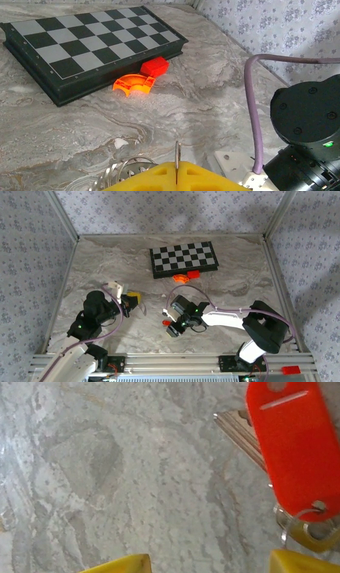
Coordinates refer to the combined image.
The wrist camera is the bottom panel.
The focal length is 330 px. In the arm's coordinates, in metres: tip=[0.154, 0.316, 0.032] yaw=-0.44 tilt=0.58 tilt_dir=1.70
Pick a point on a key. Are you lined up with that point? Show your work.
Key: at (297, 442)
Where the gripper would land: (227, 551)
Error right in the picture ≈ 0.023 m
Error up in the picture ≈ 0.035 m
Picture right, in the arm's axes = (cos(yaw), sin(yaw)) = (cos(-0.44), sin(-0.44)) = (0.905, -0.426)
Picture up, in the arm's axes = (-sin(yaw), cos(yaw)) = (0.426, 0.905)
Move = error right × picture right + error up × picture up = 0.023 × (0.905, -0.426) + 0.035 × (0.426, 0.905) = (0.036, 0.022) m
Target = tip + move = (0.154, 0.316) + (0.036, 0.022) = (0.190, 0.338) m
Length of the move = √(0.036² + 0.022²) = 0.042 m
Lined up (within 0.02 m)? 0.042 ≥ 0.02, so no
